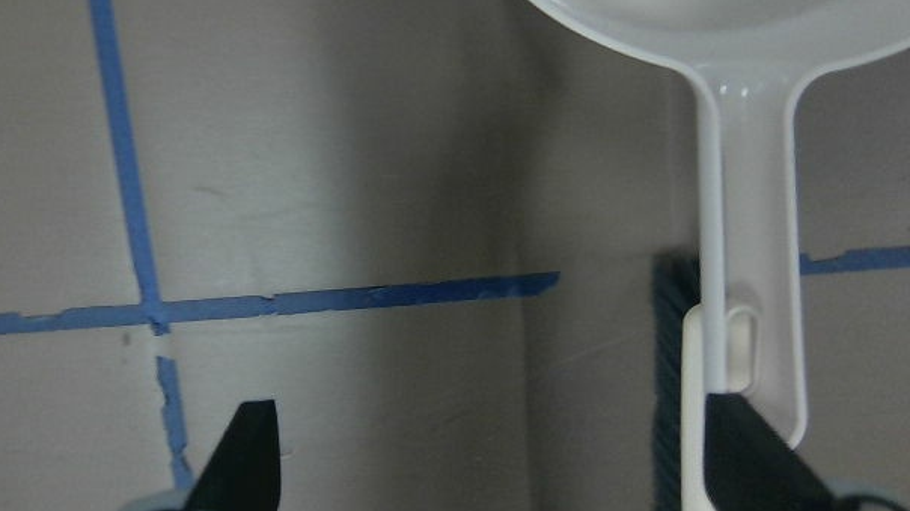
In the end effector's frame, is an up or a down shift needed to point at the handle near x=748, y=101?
up
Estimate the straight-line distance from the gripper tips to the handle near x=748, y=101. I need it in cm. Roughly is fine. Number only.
17
